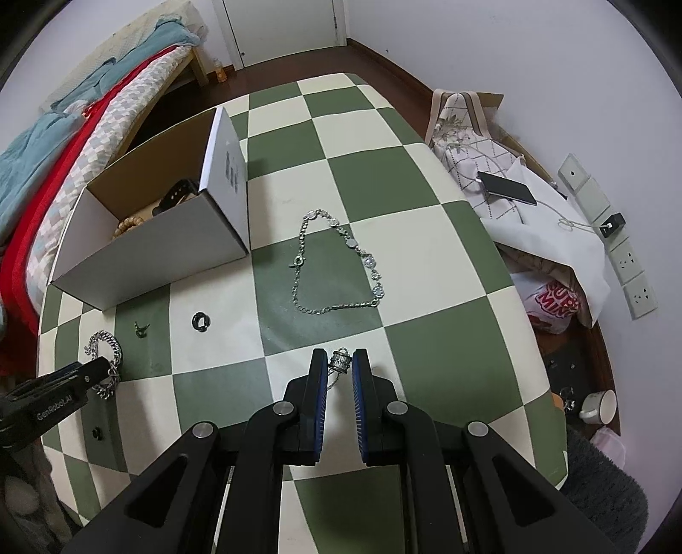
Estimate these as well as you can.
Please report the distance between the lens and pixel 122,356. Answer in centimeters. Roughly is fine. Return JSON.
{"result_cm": 16}
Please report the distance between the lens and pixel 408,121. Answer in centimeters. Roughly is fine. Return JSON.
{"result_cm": 92}
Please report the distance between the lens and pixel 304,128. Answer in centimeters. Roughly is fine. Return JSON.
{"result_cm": 24}
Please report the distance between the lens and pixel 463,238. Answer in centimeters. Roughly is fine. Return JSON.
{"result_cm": 17}
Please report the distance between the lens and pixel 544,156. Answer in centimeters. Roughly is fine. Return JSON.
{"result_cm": 50}
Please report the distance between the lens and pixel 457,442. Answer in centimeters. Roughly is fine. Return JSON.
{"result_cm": 6}
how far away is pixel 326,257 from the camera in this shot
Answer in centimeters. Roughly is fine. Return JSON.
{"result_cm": 18}
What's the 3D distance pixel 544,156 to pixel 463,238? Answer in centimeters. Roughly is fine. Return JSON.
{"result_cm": 67}
